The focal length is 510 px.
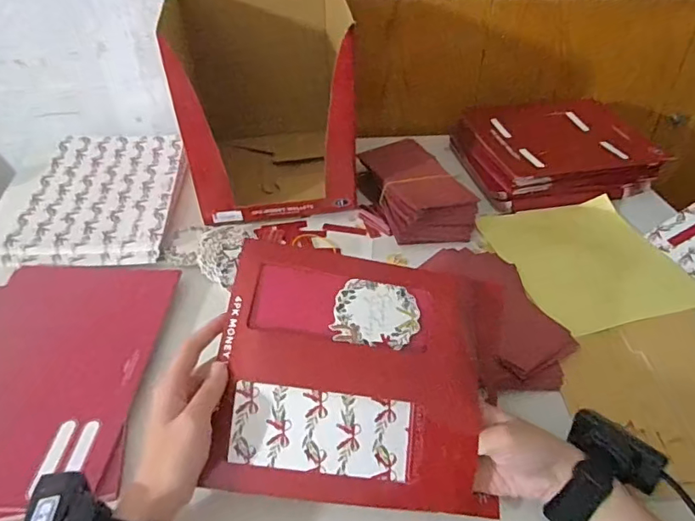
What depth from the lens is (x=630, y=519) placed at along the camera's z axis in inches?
14.18

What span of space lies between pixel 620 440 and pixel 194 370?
0.34 m

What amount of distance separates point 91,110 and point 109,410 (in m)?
0.53

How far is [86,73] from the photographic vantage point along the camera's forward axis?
0.78m

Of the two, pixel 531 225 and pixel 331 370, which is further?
pixel 531 225

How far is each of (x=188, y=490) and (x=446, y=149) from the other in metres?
0.67

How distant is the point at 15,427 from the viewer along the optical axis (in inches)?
17.36

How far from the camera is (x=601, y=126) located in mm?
779

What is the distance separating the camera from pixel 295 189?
2.401 feet

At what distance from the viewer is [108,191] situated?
2.271 ft

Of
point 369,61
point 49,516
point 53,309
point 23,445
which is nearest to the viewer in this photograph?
point 49,516

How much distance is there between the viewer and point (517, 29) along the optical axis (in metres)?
0.82

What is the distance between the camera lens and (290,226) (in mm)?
678

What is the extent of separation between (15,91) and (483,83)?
0.73 metres

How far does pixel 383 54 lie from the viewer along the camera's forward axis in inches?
32.54

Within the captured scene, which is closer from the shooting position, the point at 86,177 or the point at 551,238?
the point at 551,238

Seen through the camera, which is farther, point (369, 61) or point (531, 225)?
point (369, 61)

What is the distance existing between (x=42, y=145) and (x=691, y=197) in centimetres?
138.1

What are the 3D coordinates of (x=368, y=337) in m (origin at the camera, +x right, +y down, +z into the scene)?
(0.017, 0.062, 0.411)

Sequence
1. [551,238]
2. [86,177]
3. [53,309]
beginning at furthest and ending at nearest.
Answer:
1. [86,177]
2. [551,238]
3. [53,309]

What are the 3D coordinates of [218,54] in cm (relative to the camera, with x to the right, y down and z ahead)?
(-18.9, -30.4, 75.9)

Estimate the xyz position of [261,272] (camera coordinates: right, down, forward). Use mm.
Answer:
(-71, 10, 429)

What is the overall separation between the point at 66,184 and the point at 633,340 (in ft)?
2.38
